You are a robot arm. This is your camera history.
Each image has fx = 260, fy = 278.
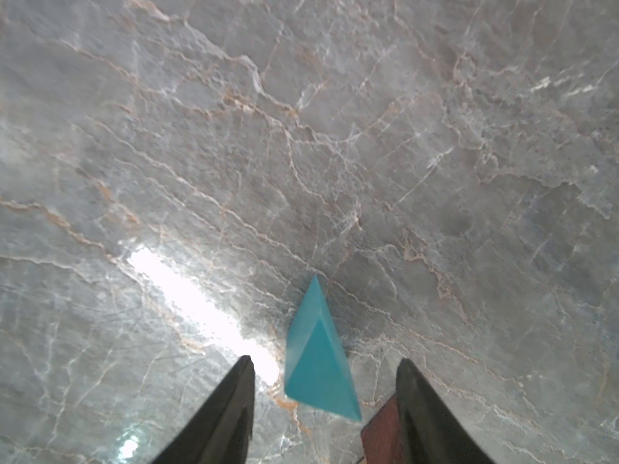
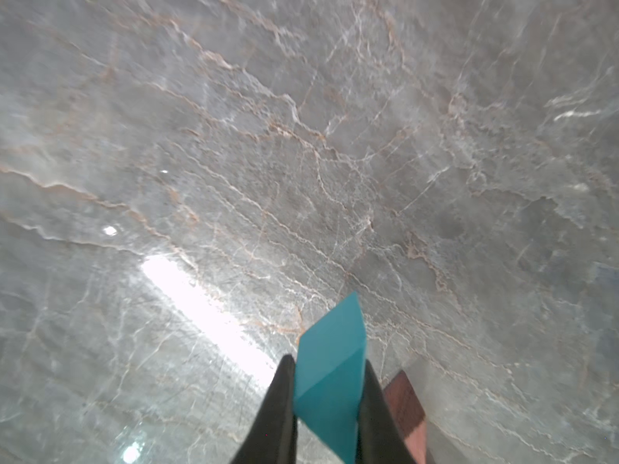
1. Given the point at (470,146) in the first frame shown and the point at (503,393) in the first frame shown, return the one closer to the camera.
The point at (470,146) in the first frame shown sits closer.
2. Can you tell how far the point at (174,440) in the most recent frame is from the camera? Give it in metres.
0.145 meters or so.
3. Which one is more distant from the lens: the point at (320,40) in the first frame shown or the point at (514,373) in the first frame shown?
The point at (514,373) in the first frame shown is farther.
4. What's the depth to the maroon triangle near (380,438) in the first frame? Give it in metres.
I'd estimate 0.119 meters.
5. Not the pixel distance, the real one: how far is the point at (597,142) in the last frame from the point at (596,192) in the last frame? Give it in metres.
Close to 0.024 meters.
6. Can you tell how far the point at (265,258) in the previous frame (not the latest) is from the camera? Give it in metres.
Depth: 0.107 meters.
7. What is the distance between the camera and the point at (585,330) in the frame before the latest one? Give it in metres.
I'd say 0.124 meters.
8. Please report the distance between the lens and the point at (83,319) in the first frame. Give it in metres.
It's roughly 0.108 meters from the lens.
